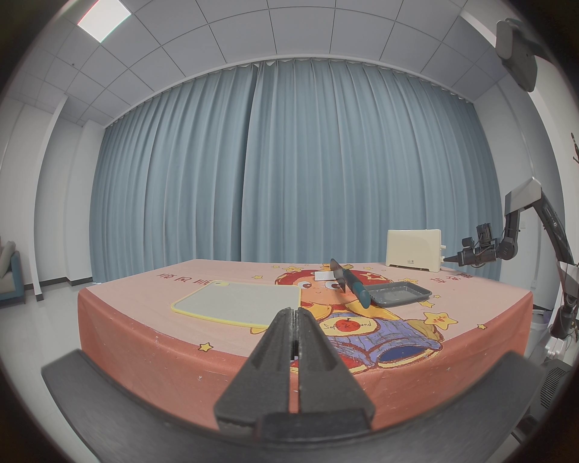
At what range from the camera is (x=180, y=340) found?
0.163m

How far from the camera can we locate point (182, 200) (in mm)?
1287

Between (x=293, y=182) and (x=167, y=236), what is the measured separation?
4.356 feet

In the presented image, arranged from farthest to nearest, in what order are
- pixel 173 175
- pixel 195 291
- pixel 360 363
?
1. pixel 173 175
2. pixel 195 291
3. pixel 360 363

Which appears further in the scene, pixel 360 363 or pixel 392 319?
pixel 392 319

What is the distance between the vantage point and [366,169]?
1.154m

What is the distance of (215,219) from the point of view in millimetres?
1238

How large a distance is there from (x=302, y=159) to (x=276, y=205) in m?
0.436

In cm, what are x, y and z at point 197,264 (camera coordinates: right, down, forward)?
(-40.8, 15.1, 62.2)

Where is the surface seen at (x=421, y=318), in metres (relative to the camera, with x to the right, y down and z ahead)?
(0.230, 0.155, 0.201)

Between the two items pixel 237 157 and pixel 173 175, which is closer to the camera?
pixel 237 157

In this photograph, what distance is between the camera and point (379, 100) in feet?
3.752

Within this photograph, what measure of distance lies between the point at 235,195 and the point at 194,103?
1338 mm

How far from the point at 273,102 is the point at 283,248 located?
134.3cm

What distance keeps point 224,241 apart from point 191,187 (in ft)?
2.103

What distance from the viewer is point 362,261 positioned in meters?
1.171

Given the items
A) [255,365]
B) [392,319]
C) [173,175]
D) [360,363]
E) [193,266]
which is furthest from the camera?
[173,175]

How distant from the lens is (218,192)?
123.6 centimetres

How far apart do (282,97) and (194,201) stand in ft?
4.231

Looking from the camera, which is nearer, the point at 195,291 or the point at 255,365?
the point at 255,365

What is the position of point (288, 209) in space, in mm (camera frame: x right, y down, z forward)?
(-8, -171, 1225)

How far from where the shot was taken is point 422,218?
1134 millimetres

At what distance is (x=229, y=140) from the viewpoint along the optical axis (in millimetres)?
1250
